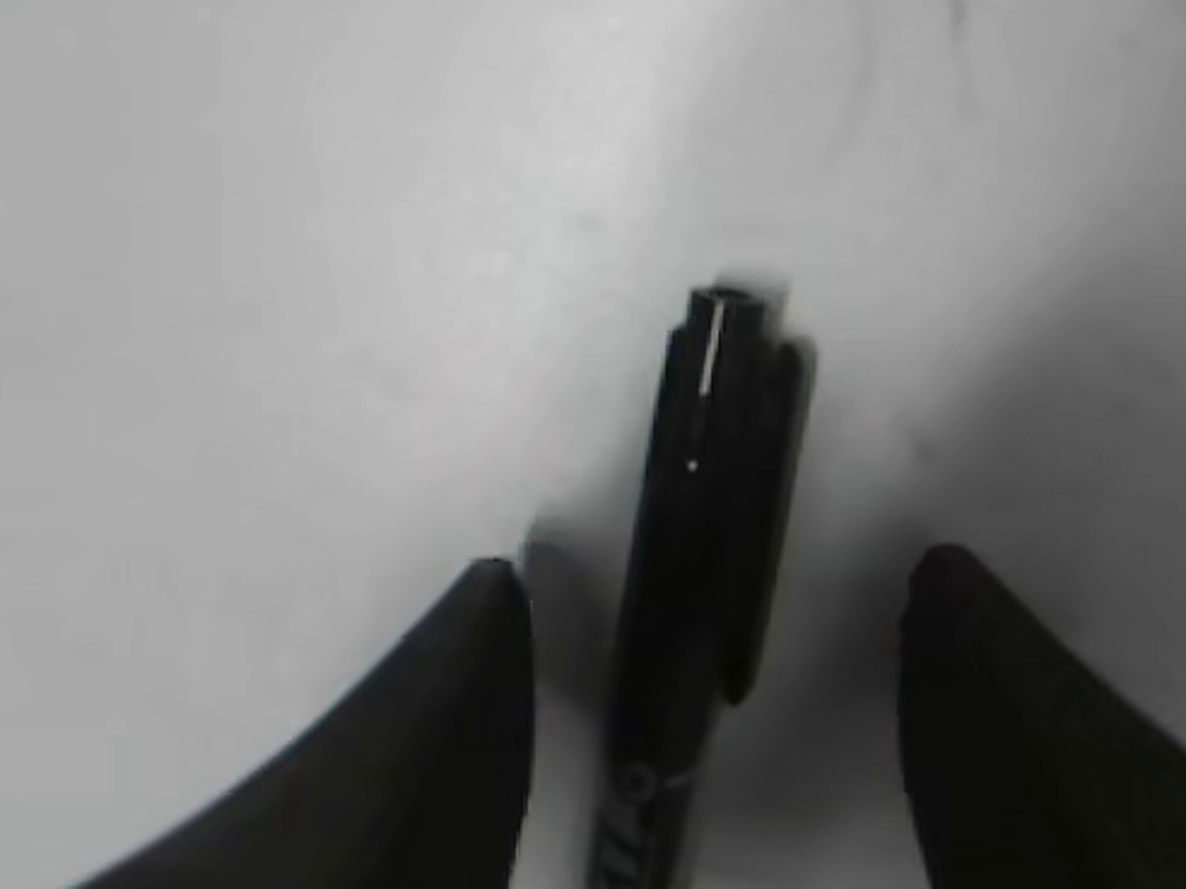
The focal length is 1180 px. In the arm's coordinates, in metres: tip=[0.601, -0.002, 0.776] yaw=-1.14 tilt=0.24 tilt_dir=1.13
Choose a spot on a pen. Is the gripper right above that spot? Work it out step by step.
Pen: pixel (721, 473)
Going straight down, the gripper lands at: (718, 650)
Gap right in the image ≈ 0.002 m
Gap up in the image ≈ 0.022 m
Image right, in the arm's axes = (cos(yaw), sin(yaw)) = (cos(-1.14), sin(-1.14)) = (0.418, -0.909)
Image up, in the arm's axes = (-sin(yaw), cos(yaw)) = (0.909, 0.418)
Move = gap right * image right + gap up * image up = 0.002 * (0.418, -0.909) + 0.022 * (0.909, 0.418) = (0.021, 0.007) m
Goal = tip + move = (0.601, -0.002) + (0.021, 0.007) = (0.622, 0.005) m
Length of the move = sqrt(0.021^2 + 0.007^2) = 0.022 m
Lined up (within 0.02 m)? 0.022 >= 0.02, so no
